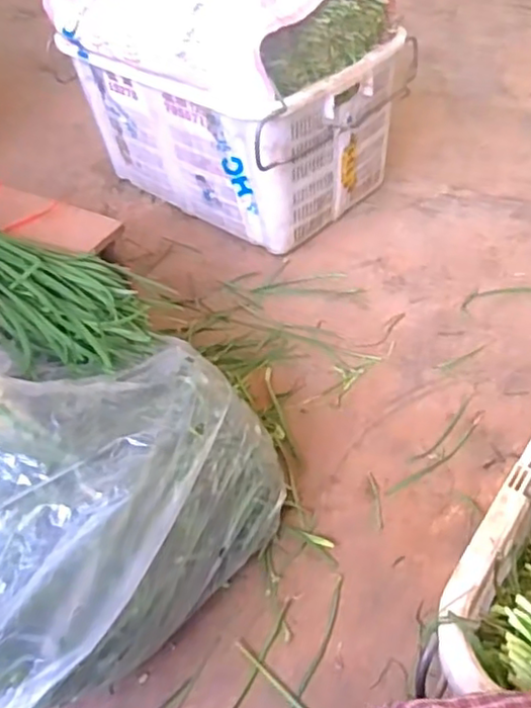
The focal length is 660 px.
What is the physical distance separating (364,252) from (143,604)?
3.108 feet

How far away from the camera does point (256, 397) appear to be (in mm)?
1178

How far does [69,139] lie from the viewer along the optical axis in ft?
6.826

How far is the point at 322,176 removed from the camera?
1408 mm

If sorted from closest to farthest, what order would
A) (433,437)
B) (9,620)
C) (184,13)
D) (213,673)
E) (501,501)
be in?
(501,501)
(9,620)
(213,673)
(433,437)
(184,13)

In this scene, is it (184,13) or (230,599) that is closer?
(230,599)

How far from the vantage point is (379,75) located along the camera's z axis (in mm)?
1356

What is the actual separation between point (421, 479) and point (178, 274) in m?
0.741

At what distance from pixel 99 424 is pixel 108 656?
0.264m

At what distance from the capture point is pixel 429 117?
1970 millimetres

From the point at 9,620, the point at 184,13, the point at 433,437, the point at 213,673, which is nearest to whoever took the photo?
the point at 9,620

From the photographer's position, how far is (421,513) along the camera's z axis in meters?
0.985

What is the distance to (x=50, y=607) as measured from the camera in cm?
68.8

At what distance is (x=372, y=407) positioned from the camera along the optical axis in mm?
1148

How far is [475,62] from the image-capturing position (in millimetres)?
2232

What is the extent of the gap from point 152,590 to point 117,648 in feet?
0.230

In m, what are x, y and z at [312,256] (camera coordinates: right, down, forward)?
(0.107, -0.220, 1.478)

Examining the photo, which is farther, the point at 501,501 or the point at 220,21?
the point at 220,21

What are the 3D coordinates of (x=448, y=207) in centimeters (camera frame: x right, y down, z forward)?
(45.0, -35.9, 157.8)

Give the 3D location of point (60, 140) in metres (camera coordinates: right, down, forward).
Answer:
(-0.621, -0.655, 2.084)

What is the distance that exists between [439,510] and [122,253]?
971mm

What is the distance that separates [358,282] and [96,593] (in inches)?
34.80

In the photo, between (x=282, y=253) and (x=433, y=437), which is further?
(x=282, y=253)
